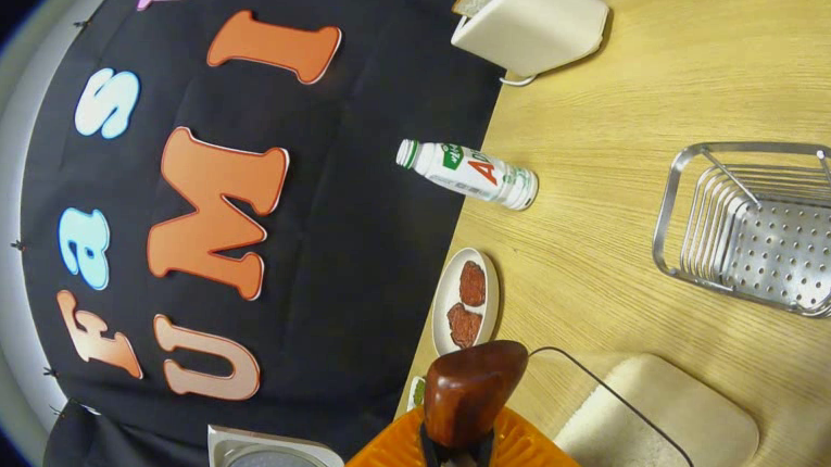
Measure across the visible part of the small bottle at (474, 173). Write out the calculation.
True span ≈ 17.7 cm
Edge pixels: (397, 150), (536, 193)
Span in pixels = √((536 − 397)² + (193 − 150)²) = 145 px
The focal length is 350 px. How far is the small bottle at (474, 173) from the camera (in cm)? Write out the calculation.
Depth = focal length × true span / span in pixels = 350 × 17.7 / 145 = 42.7 cm
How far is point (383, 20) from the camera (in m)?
0.553
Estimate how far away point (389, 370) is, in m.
0.847
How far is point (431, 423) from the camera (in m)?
0.099
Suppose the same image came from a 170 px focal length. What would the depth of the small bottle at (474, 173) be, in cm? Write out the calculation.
Depth = focal length × true span / span in pixels = 170 × 17.7 / 145 = 20.8 cm
